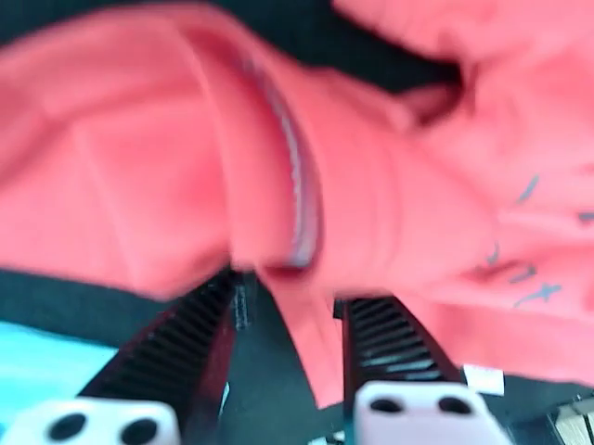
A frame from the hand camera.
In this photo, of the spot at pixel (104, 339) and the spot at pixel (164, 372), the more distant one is the spot at pixel (104, 339).
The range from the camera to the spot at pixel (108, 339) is 6.7 in.
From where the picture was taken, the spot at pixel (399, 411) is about 3.0 in away.
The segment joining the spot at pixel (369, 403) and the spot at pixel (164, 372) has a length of 1.6 in.
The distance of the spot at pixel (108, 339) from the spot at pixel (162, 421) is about 4.4 in.
